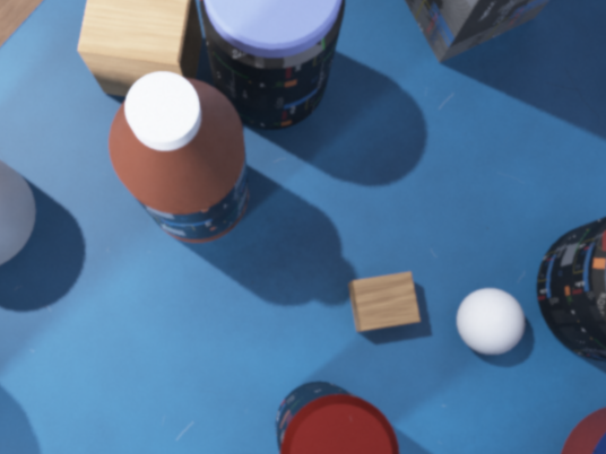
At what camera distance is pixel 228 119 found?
35.2 cm

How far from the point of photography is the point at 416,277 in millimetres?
477

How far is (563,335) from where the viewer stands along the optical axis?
45.7cm

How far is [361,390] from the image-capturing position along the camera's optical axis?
46.4cm

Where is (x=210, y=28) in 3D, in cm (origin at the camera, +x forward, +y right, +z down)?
(37.5, -4.6, -10.0)

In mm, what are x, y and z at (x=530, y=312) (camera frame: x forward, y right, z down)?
(478, 144, 54)

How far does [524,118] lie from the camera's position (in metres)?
0.498

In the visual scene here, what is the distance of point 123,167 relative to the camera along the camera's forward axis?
347mm

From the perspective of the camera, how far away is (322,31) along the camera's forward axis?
36.2 centimetres

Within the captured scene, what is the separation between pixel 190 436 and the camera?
0.454m
